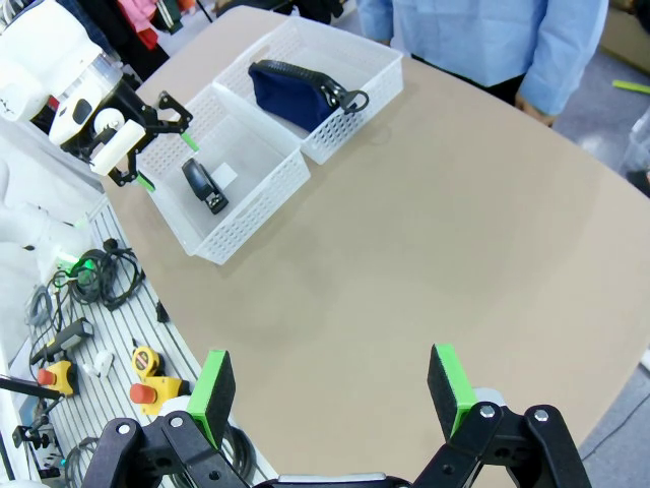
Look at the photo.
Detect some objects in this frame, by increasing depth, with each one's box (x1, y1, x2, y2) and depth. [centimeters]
- dark blue pencil case: [249, 60, 369, 132], 54.0 cm
- white plastic basket: [138, 85, 310, 264], 59.2 cm
- white plastic basket: [215, 17, 403, 164], 59.2 cm
- white paper piece: [211, 163, 238, 190], 61.0 cm

